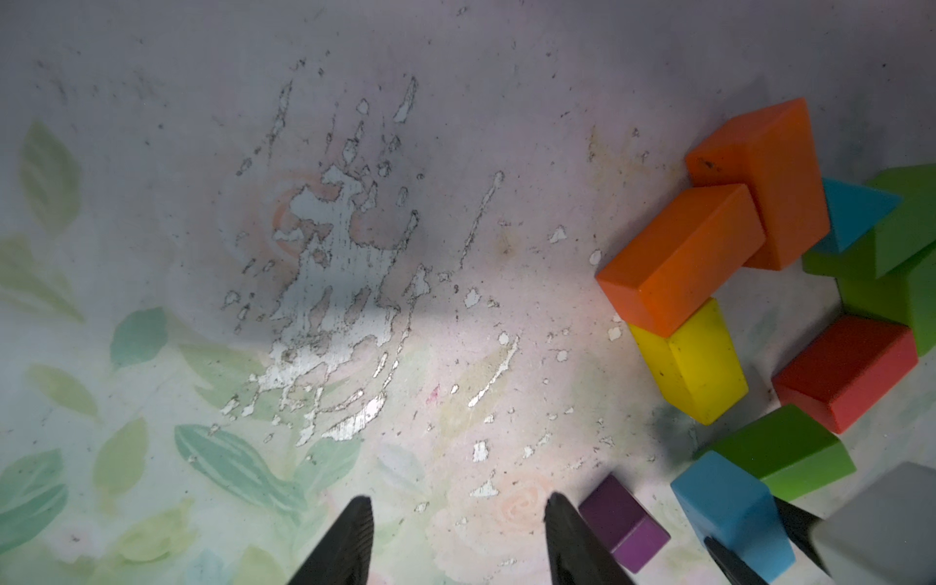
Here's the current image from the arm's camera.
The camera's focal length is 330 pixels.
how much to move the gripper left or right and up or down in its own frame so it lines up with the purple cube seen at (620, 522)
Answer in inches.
right: 3.3 in and down: 3.4 in
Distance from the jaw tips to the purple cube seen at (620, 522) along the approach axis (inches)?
1.7 in
